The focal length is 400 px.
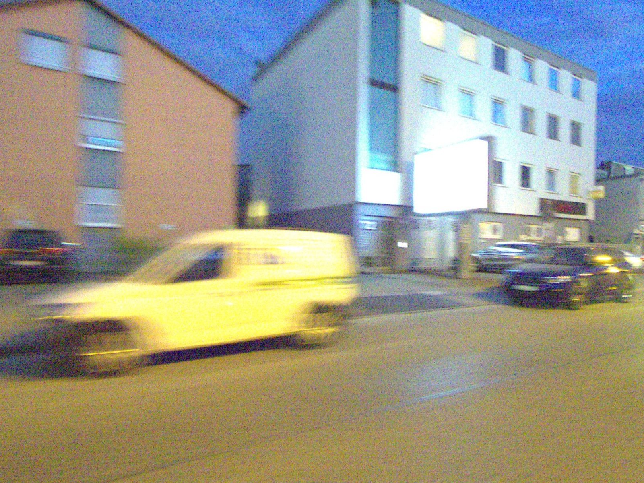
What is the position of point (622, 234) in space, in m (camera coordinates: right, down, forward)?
(24.86, -0.53, 33.05)

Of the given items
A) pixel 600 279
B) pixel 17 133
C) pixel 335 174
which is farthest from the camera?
pixel 335 174

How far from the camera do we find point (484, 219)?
2245 cm

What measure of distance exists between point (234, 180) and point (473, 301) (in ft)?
40.6

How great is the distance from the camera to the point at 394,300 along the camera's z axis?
10.7 metres

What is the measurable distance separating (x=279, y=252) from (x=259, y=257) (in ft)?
1.07

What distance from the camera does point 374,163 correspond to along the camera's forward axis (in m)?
18.4

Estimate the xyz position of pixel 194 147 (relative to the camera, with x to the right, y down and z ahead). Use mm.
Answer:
(-5846, -4104, 18095)

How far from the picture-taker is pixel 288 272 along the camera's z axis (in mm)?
5874

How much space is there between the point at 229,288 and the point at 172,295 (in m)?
0.74

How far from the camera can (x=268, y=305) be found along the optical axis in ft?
18.5

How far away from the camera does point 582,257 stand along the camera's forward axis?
10884 mm

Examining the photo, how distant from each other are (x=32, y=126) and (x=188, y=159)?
581 cm

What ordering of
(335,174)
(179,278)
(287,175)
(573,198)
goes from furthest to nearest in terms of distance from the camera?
(573,198)
(287,175)
(335,174)
(179,278)

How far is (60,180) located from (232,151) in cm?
717

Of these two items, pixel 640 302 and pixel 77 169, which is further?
pixel 77 169

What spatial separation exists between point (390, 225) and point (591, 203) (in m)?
17.7

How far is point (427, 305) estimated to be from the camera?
406 inches

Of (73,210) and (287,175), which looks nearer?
(73,210)

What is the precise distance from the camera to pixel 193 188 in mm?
18061

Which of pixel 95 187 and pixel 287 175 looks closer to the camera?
pixel 95 187

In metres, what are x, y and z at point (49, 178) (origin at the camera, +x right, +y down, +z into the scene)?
(-10.56, -2.34, 15.26)

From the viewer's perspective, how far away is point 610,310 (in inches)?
376
